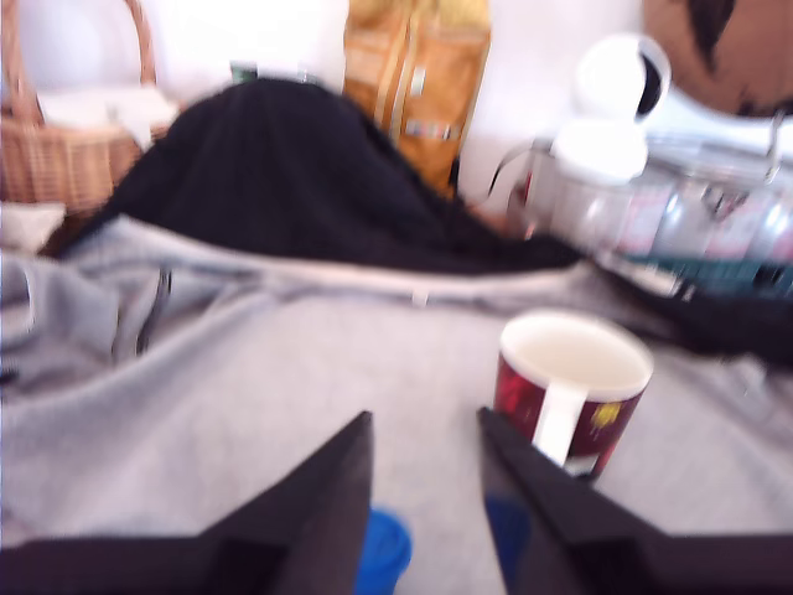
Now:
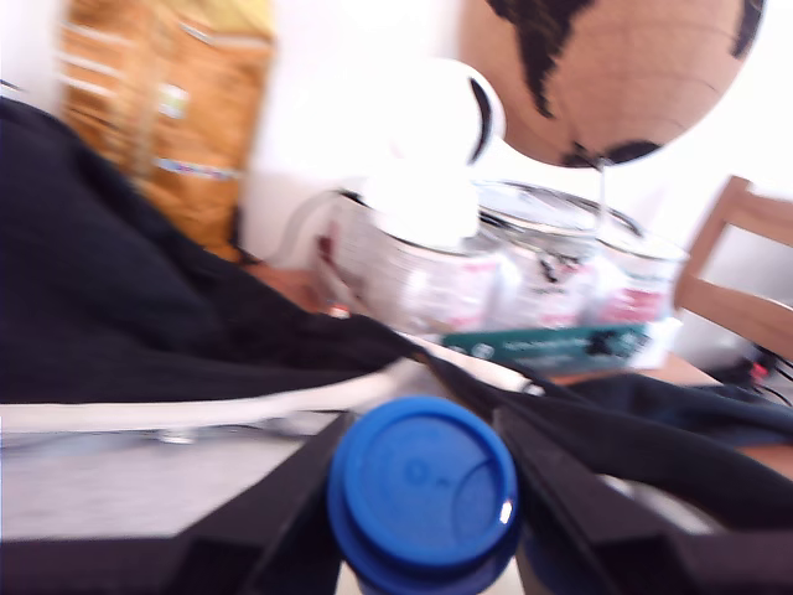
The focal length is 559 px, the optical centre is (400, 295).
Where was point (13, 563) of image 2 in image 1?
on the gripper
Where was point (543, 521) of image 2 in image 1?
on the gripper
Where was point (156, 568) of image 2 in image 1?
on the gripper
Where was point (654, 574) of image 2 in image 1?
on the gripper
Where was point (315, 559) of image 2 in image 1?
on the gripper
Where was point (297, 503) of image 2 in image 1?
on the gripper
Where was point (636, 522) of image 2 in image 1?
on the gripper
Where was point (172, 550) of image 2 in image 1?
on the gripper
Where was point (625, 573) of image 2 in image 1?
on the gripper
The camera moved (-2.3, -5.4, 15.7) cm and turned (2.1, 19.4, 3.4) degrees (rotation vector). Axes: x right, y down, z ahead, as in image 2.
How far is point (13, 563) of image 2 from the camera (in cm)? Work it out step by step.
In image 1: it moves with the camera, so can't triangulate
Estimated depth ≈ 5.6 cm
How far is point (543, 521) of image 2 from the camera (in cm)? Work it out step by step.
In image 1: it moves with the camera, so can't triangulate
Estimated depth ≈ 9.3 cm
